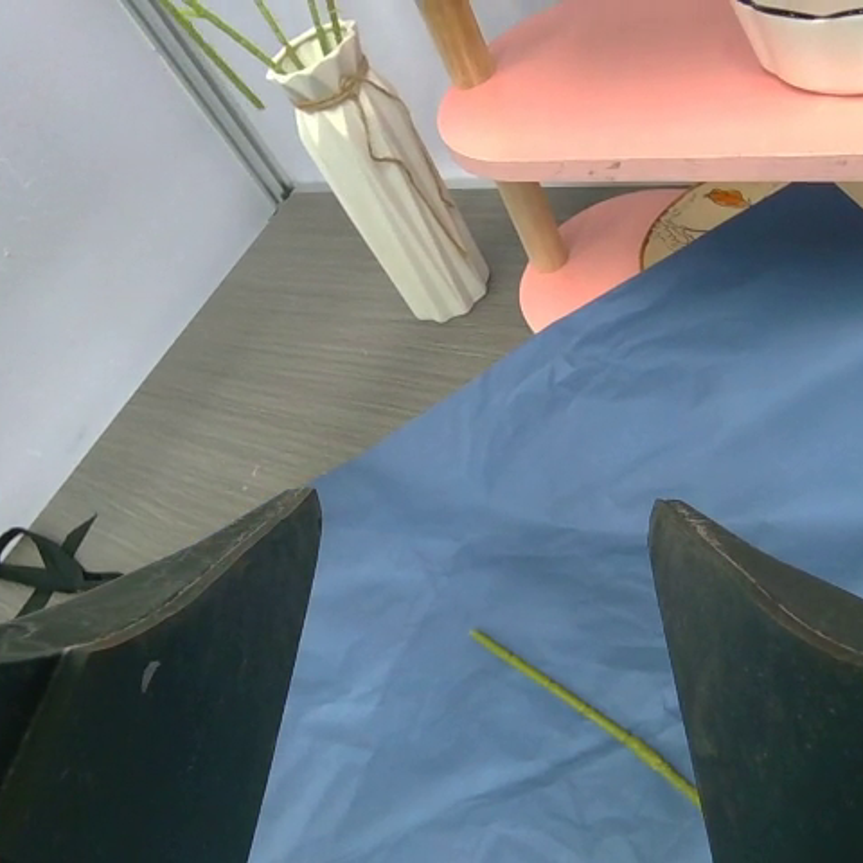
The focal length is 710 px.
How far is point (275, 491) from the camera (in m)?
0.591
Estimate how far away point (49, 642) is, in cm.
7.0
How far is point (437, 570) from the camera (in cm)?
48.3
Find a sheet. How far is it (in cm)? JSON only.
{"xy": [788, 378], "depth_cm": 41.4}
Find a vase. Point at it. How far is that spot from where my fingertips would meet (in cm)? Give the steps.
Where the fingertips would meet: pixel (480, 516), depth ≈ 14.9 cm
Vase: pixel (360, 139), depth ≈ 49.4 cm
Forward = object depth − fingertip depth = 49.4 − 14.9 = 34.5 cm
Right of the fingertips ≈ -9.1 cm
Down from the fingertips ≈ -22.3 cm
Total distance = √(forward² + right² + down²) = √(34.5² + (-9.1)² + (-22.3)²) = 42.1 cm
